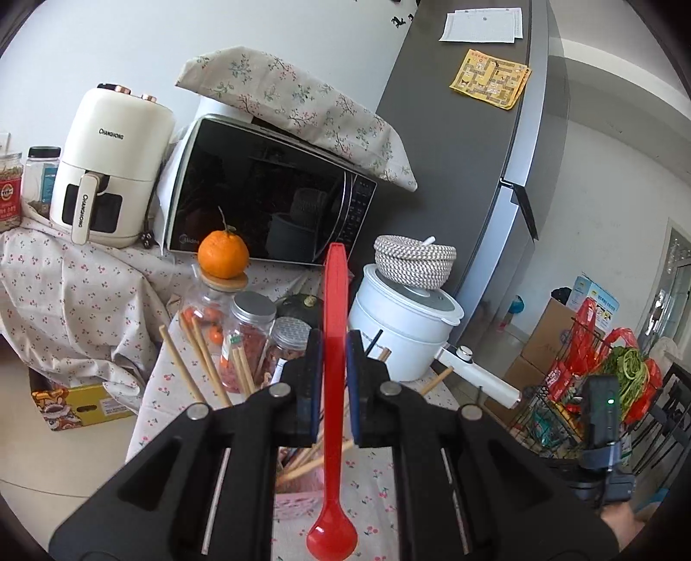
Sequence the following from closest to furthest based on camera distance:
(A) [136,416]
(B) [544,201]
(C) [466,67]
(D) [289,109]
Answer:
(D) [289,109], (A) [136,416], (C) [466,67], (B) [544,201]

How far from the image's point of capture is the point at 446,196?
680 mm

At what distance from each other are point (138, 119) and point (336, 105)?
37.5cm

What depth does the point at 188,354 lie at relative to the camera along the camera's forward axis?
1.202 ft

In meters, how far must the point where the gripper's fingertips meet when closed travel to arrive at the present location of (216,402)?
0.282

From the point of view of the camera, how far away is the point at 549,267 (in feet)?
6.618

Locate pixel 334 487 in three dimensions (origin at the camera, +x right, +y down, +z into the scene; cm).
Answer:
(0.0, 12.7, 11.7)

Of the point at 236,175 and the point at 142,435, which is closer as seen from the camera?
the point at 142,435

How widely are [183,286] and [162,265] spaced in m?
0.071

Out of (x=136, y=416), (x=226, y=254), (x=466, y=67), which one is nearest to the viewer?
(x=226, y=254)

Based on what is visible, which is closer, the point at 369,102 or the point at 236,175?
the point at 236,175

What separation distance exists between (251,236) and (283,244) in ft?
0.256

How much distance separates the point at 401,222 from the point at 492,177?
0.312m

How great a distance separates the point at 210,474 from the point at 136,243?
1.830ft

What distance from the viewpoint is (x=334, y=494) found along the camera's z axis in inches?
4.66

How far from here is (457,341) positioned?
63.7 centimetres

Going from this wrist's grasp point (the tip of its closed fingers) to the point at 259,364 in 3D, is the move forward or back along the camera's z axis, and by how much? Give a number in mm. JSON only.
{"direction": "forward", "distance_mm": 216}

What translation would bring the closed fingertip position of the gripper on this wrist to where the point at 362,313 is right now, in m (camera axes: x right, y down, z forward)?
(0.056, 0.047, 0.375)

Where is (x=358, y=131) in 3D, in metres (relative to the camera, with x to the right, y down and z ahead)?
(0.052, -0.300, 0.514)

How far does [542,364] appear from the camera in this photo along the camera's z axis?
833 millimetres

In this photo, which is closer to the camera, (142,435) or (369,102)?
(142,435)

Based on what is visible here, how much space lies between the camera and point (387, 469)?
0.294 m

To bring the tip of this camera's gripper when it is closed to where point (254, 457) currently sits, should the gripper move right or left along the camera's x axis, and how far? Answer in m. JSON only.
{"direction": "left", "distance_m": 0.018}

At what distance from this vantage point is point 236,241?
0.380 metres

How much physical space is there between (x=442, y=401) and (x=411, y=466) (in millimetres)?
536

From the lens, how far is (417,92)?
0.739 meters

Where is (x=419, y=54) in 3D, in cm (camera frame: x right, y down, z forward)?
(32.6, -83.0, 72.2)
